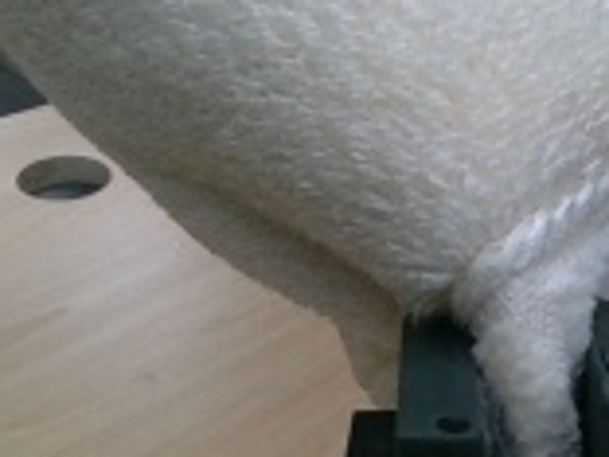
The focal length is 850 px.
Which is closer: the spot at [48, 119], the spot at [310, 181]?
The spot at [310, 181] is closer to the camera.
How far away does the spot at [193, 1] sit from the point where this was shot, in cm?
Looks like 11.3 centimetres.
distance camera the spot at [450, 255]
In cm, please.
Approximately 9.3 centimetres.
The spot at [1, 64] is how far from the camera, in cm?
Close to 201.2 centimetres.
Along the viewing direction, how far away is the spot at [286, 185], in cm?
Somewhere near 9.9 centimetres.
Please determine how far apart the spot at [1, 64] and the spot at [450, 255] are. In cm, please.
That's roughly 206.0 centimetres.
